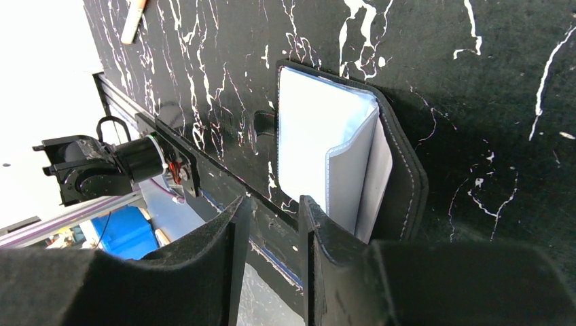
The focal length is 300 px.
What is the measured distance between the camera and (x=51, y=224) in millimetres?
655

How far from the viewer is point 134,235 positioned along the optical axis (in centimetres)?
77.2

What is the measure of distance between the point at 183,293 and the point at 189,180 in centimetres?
38.3

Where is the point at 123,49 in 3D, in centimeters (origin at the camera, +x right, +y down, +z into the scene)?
(-24.9, -17.6, 44.0)

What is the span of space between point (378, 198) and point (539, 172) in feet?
0.207

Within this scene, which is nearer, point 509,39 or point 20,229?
point 509,39

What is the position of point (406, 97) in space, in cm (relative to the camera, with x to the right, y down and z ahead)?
(5.8, -3.4, 14.5)

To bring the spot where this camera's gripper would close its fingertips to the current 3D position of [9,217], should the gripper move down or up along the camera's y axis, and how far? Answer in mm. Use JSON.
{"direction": "down", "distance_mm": 89}

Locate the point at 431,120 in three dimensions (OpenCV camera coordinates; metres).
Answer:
(0.068, -0.022, 0.140)

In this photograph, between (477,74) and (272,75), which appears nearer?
(477,74)

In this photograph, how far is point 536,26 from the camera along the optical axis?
0.332 feet

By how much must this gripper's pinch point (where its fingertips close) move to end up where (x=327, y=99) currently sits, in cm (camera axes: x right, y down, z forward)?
(3.0, -5.5, 1.8)

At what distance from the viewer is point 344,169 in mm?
138

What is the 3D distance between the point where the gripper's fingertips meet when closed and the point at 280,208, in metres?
0.124

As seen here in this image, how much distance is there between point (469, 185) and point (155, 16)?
0.340m

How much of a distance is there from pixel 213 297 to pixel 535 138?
0.423 feet

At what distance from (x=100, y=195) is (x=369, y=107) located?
14.84 inches

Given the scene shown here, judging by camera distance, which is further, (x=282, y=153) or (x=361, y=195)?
(x=282, y=153)

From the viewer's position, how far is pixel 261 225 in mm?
317

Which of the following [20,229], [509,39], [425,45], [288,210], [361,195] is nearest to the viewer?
[509,39]

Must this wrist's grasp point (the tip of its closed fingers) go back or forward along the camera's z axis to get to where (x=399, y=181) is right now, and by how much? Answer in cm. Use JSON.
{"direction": "back", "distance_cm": 2.4}

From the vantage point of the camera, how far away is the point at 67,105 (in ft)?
2.024

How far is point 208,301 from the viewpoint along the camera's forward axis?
0.075 metres

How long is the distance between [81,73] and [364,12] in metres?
0.671

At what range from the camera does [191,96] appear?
324 mm

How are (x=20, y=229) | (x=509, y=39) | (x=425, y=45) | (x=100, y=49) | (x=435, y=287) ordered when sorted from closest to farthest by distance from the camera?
1. (x=435, y=287)
2. (x=509, y=39)
3. (x=425, y=45)
4. (x=100, y=49)
5. (x=20, y=229)

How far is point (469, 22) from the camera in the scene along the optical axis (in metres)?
0.114
